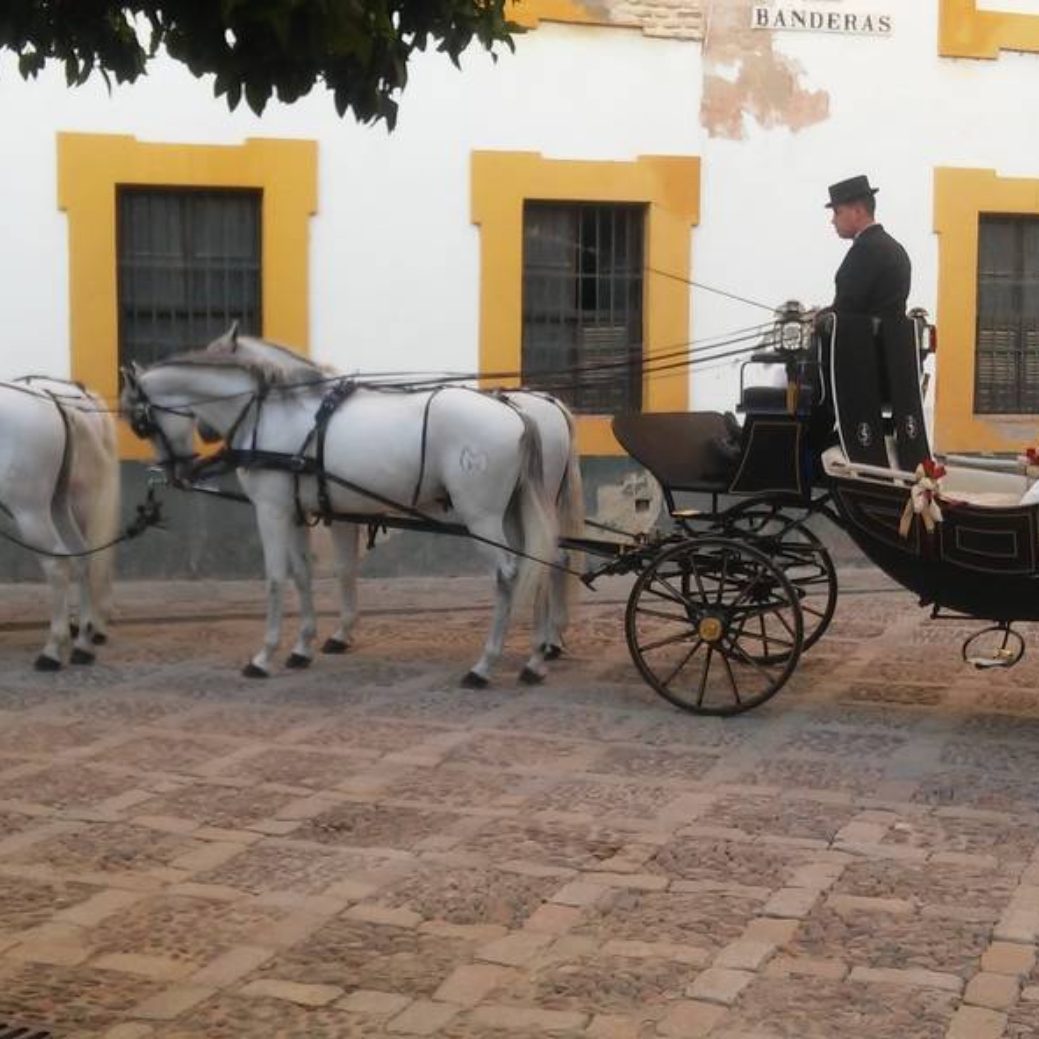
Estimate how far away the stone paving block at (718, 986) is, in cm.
422.3
